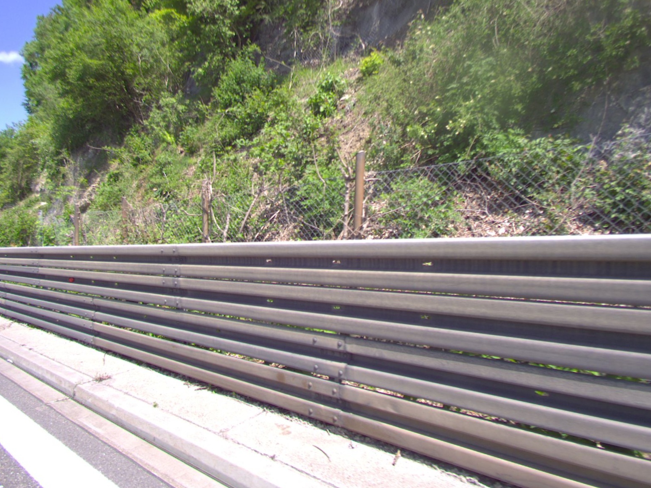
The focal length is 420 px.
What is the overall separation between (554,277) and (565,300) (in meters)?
0.36

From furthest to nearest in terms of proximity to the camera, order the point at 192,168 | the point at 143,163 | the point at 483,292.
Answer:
1. the point at 143,163
2. the point at 192,168
3. the point at 483,292

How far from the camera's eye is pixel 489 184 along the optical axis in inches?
237

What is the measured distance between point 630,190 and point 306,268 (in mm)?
3630

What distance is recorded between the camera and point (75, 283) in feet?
18.1

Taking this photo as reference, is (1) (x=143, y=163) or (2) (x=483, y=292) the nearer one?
(2) (x=483, y=292)

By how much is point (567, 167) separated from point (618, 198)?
101 centimetres

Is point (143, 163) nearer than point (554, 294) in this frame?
No

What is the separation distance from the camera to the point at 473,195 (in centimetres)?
593

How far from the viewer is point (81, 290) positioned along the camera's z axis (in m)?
5.35

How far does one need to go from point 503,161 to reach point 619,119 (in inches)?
55.4

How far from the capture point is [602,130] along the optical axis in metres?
5.76

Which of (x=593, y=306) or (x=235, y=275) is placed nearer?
(x=593, y=306)

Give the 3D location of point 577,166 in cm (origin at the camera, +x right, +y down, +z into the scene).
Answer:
(308, -93, 542)

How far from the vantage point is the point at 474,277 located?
234cm

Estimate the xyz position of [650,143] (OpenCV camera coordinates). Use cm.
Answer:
(338, -102, 467)

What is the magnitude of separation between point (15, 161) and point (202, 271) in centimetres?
4919

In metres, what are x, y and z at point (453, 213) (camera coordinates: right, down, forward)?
(1.60, -0.38, 5.45)

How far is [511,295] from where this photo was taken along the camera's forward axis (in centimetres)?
222

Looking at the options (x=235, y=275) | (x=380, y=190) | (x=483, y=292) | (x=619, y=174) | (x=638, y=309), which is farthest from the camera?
(x=380, y=190)

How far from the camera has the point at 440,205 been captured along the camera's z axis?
5578 millimetres

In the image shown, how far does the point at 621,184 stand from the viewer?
483 cm

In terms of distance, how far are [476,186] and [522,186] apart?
0.66 metres
